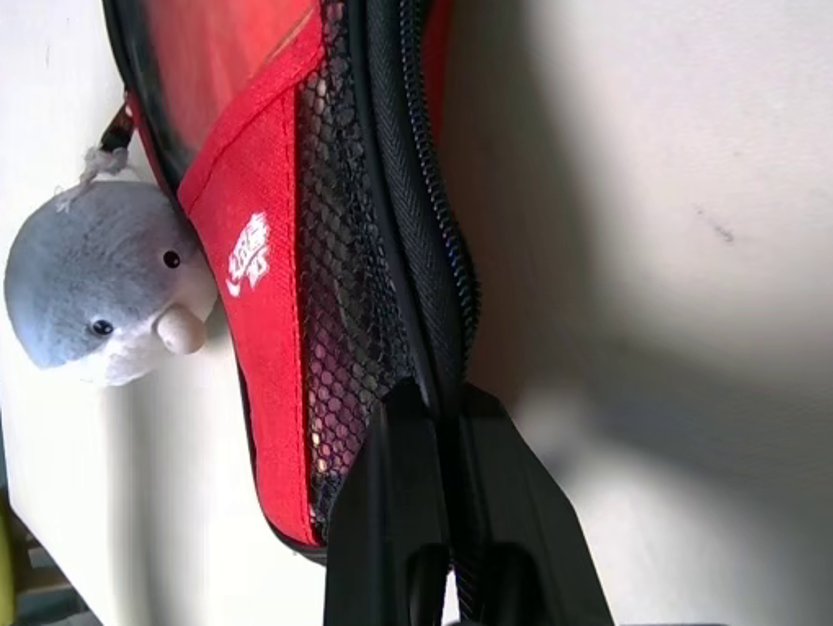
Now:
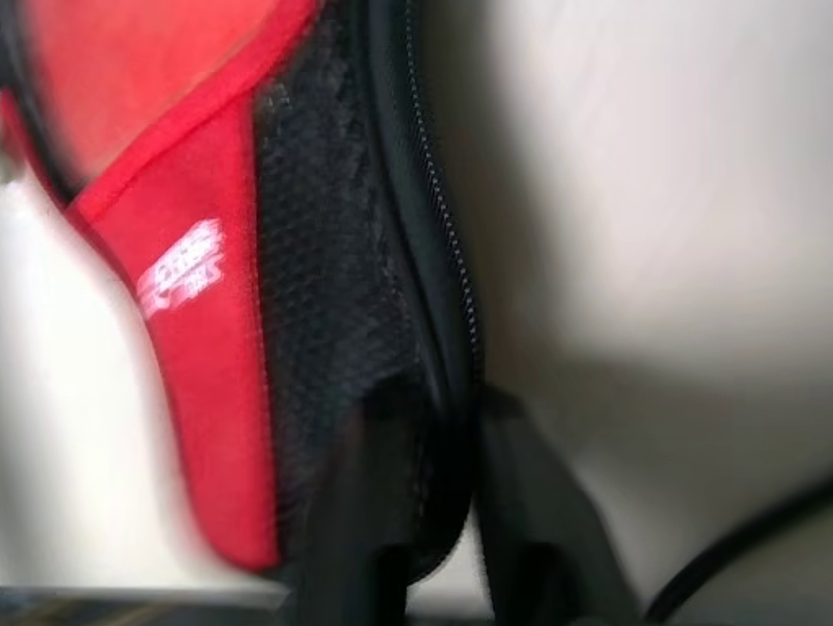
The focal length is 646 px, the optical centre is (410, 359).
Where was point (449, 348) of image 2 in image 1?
moved
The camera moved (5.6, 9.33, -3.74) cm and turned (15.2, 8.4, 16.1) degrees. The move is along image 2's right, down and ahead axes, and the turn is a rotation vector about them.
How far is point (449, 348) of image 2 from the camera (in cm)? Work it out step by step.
In image 1: it moved, so can't triangulate
Estimated depth ≈ 12.0 cm
